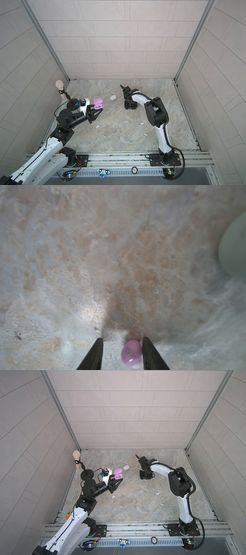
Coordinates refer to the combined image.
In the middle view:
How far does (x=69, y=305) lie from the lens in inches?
3.55

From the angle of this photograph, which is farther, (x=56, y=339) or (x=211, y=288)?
(x=56, y=339)

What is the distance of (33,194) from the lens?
7.0 centimetres

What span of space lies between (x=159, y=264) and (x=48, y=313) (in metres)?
0.106

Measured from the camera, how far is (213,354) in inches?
3.60

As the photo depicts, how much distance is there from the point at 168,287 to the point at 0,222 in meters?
0.131

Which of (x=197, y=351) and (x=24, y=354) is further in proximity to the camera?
(x=24, y=354)

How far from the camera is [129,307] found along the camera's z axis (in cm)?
8.5

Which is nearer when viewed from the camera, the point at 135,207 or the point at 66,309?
the point at 135,207

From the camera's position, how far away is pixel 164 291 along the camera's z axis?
7.9 cm

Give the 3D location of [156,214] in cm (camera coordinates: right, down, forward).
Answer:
(2.1, -3.6, 6.7)

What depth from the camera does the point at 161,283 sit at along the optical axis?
0.078 metres

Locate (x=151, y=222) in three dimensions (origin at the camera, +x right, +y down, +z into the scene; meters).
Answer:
(0.018, -0.032, 0.068)

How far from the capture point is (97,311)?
89 millimetres

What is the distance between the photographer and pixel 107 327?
0.093 metres

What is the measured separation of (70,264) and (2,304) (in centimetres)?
8.3

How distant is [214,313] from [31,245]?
0.150 metres
